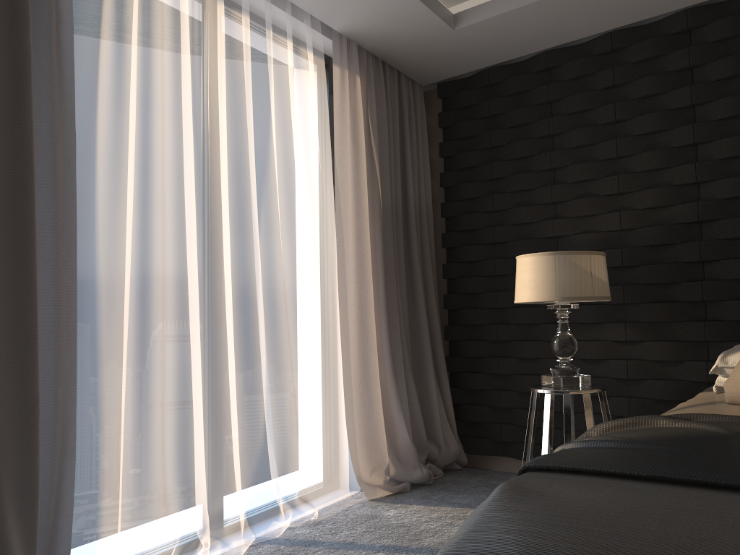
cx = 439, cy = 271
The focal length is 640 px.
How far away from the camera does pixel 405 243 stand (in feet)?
13.0

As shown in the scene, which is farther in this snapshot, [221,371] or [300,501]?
[300,501]

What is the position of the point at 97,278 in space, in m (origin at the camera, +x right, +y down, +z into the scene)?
(-1.16, 0.03, 2.16)

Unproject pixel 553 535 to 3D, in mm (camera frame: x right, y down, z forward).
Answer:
(230, 536, 1291)

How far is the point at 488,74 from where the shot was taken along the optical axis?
3.96 m

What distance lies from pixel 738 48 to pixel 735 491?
8.42 ft

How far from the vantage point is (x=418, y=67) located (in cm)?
395

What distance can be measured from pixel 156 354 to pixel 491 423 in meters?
2.15

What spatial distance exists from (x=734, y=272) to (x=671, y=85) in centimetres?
102

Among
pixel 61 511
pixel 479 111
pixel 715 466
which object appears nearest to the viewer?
pixel 715 466

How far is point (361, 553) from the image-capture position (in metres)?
2.60

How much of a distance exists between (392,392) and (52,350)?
1862 millimetres

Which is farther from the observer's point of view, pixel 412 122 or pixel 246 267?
pixel 412 122

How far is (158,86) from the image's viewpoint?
2.39 m

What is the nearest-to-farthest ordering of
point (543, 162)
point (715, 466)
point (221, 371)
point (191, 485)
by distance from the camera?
point (715, 466)
point (191, 485)
point (221, 371)
point (543, 162)

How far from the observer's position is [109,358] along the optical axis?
7.06ft

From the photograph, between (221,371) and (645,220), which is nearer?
(221,371)

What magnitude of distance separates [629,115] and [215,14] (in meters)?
2.11

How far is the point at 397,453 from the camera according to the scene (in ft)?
11.6

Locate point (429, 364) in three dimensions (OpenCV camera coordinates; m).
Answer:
(-0.06, 0.56, 3.80)

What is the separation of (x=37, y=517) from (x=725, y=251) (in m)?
2.96

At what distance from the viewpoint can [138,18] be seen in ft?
7.88

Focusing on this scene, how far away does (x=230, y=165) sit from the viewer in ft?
9.10
